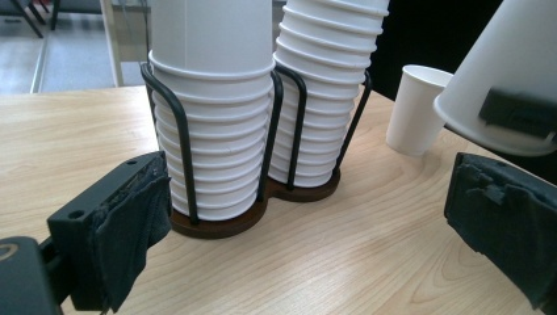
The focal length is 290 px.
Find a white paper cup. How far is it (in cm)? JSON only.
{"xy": [417, 124], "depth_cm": 38.3}
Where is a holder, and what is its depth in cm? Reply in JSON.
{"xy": [200, 229], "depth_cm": 23.4}
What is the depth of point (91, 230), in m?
0.061
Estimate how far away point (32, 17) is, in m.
2.665
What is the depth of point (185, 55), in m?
0.166
